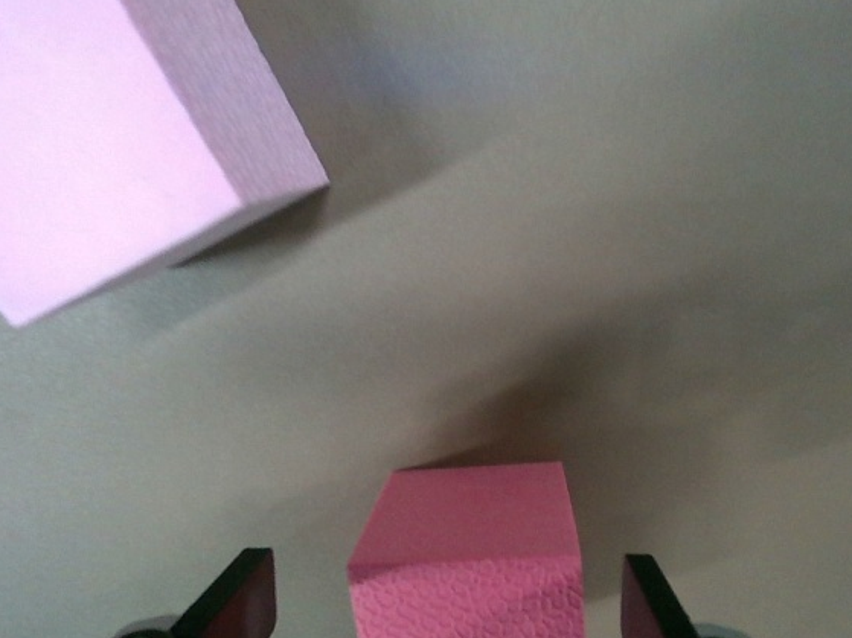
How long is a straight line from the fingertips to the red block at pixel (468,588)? 2.9 centimetres
